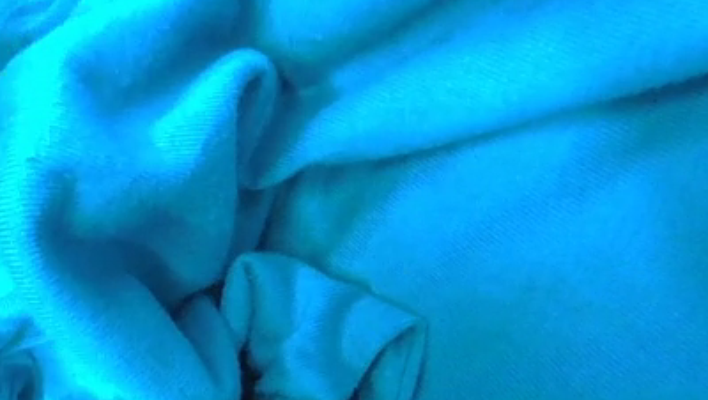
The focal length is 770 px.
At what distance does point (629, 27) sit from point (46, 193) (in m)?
0.074

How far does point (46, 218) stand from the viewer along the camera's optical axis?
0.096 metres

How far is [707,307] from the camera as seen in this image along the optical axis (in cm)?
10.0

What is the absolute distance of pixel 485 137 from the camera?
0.115 metres

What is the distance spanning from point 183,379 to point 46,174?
1.30 inches

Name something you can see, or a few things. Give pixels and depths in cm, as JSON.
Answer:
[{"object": "garment", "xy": [620, 218], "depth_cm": 10.6}]

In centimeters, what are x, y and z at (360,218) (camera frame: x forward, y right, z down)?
(12.4, 0.1, 0.3)

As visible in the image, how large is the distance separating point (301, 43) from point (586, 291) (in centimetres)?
5.2

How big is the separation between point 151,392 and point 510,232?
0.055 metres

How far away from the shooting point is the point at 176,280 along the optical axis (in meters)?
0.112

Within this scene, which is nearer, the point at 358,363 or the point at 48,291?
the point at 48,291

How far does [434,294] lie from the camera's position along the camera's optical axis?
0.119 metres

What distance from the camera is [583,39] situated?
10.2cm

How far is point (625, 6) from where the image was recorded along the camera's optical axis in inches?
3.93

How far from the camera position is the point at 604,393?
105mm

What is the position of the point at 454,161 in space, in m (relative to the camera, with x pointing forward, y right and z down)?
(0.117, 0.014, -0.005)

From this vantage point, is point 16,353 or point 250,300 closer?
point 250,300

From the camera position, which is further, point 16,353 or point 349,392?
point 16,353
